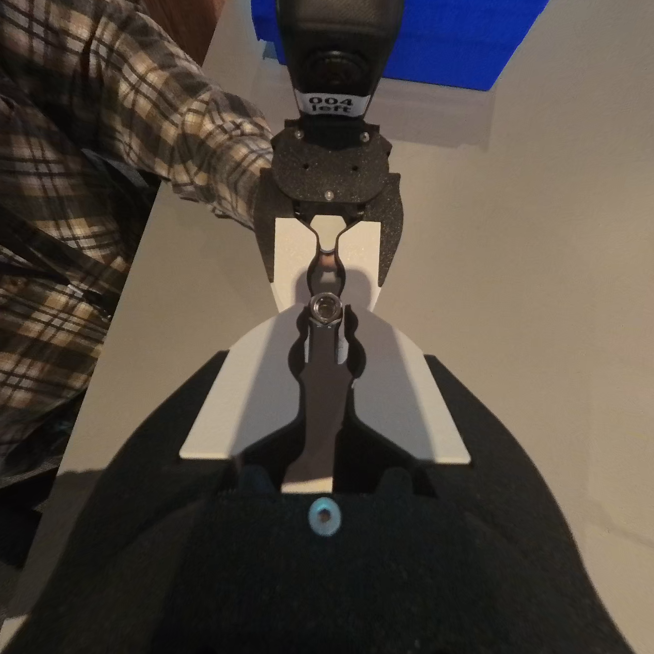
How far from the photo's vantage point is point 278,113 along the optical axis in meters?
0.338

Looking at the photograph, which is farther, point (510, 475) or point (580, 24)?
point (580, 24)

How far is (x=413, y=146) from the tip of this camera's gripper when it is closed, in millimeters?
290

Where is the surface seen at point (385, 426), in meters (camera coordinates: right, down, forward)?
(0.015, 0.025, 0.070)

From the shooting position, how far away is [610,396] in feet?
0.860

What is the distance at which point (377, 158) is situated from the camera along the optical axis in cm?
16.9

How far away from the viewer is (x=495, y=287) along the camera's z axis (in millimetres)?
287

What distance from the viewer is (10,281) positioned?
0.892ft

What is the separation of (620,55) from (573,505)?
521 millimetres

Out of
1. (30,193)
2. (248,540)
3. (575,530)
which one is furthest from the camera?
(30,193)

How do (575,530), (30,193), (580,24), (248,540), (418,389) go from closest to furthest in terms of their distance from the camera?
(248,540)
(418,389)
(575,530)
(30,193)
(580,24)

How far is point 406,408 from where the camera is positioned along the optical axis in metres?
0.075

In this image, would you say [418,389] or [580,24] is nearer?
[418,389]

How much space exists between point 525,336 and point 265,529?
1.023 feet

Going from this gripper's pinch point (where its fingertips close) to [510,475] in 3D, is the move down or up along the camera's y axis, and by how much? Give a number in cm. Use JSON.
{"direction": "down", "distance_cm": 4.2}

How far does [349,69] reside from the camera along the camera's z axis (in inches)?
4.51

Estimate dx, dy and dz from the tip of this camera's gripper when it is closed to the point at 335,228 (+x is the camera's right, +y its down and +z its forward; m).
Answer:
(0.006, -0.062, 0.054)

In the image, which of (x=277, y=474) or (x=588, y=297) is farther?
(x=588, y=297)

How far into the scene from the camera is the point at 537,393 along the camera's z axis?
0.869 feet

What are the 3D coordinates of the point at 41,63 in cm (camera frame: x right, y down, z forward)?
(-26.3, -24.3, 25.3)

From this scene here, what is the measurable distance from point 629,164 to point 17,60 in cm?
62.5

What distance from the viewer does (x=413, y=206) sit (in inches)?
12.14

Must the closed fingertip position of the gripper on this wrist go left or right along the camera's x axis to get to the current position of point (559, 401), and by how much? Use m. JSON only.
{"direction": "right", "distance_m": 0.223}

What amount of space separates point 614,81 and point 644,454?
1.391 ft

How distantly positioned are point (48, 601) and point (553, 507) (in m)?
0.089

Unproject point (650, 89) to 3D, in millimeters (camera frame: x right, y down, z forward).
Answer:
(385, -282, 327)

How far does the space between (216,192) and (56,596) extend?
0.291 metres
